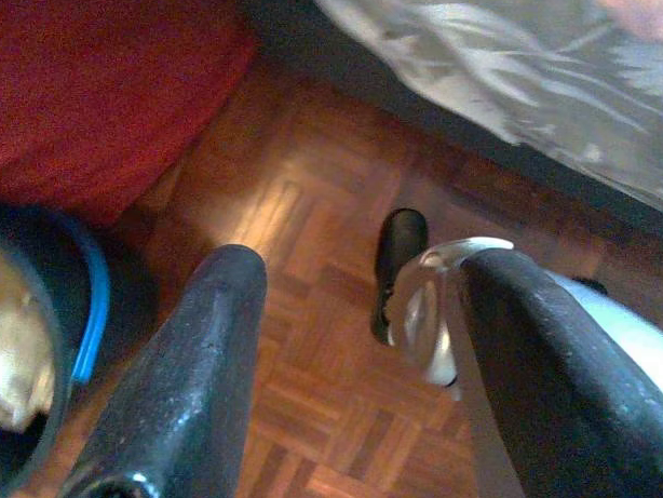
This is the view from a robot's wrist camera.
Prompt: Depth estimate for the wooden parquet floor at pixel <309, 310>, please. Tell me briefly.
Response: That's 66.1 cm.

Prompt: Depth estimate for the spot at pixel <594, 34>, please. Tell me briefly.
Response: That's 25.1 cm.

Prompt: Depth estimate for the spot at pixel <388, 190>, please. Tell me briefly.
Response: That's 64.5 cm.

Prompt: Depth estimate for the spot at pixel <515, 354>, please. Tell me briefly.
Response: That's 7.5 cm.

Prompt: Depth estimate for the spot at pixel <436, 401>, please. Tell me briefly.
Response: That's 66.4 cm.

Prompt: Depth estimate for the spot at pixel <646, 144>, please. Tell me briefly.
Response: That's 34.6 cm.

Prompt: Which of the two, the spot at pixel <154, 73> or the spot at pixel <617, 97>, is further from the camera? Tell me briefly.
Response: Farther: the spot at pixel <154, 73>

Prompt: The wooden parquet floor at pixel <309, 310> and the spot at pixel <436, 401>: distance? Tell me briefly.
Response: roughly 24.0 cm

